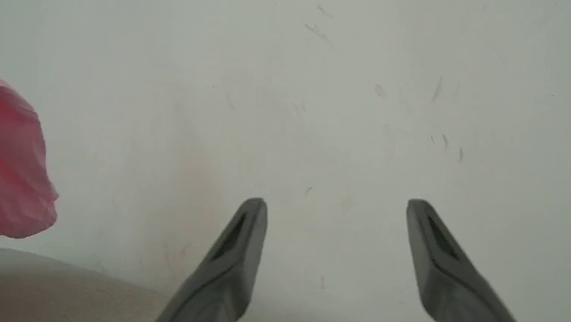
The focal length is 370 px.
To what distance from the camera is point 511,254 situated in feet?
1.211

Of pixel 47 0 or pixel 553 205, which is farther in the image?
pixel 47 0

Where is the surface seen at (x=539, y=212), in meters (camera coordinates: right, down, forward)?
(0.261, 0.054, 0.345)

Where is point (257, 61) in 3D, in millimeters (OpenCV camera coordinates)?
(-33, -120, 454)

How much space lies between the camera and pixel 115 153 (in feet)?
1.981

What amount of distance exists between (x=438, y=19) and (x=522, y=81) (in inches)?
4.06

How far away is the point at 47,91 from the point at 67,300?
35.8 cm

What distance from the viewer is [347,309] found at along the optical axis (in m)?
0.491

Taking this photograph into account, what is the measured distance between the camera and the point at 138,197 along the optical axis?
0.613 meters

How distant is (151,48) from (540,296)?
0.572m

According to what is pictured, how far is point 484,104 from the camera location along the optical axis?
34.6 centimetres

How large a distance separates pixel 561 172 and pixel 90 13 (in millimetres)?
630

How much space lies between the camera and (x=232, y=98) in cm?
48.2

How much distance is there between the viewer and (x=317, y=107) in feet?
1.417

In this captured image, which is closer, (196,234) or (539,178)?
(539,178)

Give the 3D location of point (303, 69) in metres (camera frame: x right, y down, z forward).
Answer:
(0.022, -0.106, 0.428)

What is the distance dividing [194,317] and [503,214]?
38.3 cm

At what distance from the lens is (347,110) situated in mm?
415

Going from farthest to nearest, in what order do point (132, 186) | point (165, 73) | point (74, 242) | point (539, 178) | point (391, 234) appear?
point (74, 242) > point (132, 186) > point (165, 73) > point (391, 234) > point (539, 178)

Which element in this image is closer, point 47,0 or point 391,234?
point 391,234

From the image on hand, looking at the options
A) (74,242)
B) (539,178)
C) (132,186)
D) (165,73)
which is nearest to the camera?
(539,178)

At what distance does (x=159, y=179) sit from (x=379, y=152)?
341mm

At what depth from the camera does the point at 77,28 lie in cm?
57.0
